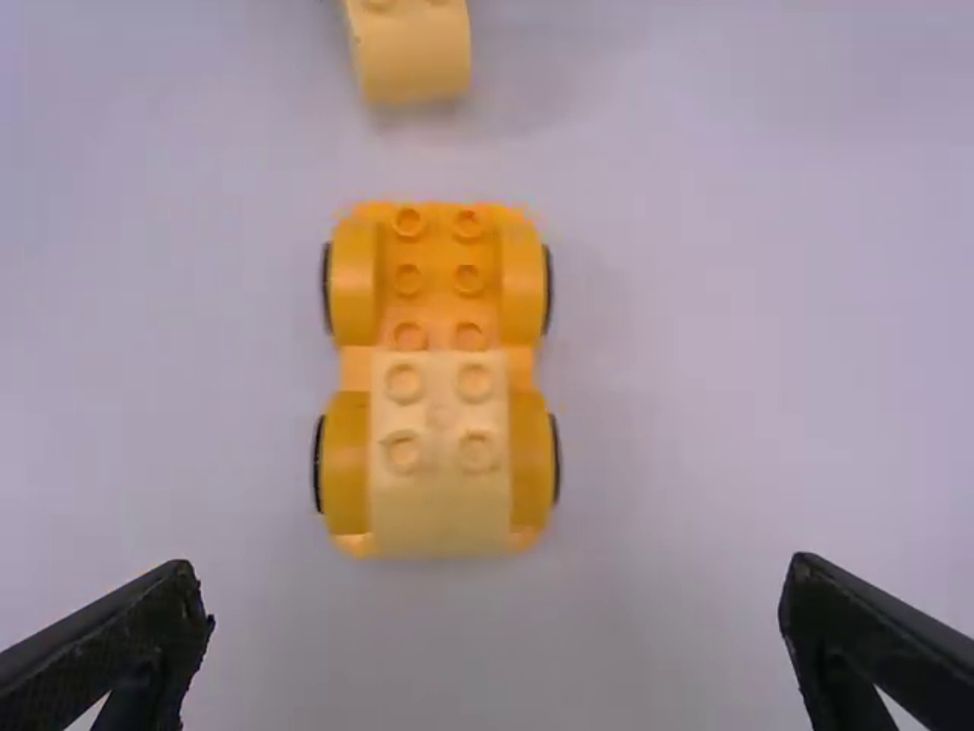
[INFO] the pale yellow block located at [440, 457] left/right of gripper: left
[INFO] the pale yellow block located at [440, 457] distance along gripper axis: 1.7in
